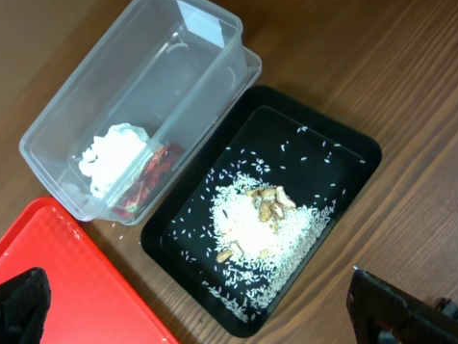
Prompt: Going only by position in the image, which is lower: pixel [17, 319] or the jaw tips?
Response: Pixel [17, 319] is lower in the image.

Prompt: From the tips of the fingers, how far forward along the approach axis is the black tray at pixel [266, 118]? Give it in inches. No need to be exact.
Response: Close to 14 inches.

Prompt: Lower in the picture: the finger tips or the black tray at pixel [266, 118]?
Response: In the picture, the finger tips appear lower than the black tray at pixel [266, 118].

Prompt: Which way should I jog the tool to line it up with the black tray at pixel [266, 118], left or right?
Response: Confirmed: right.

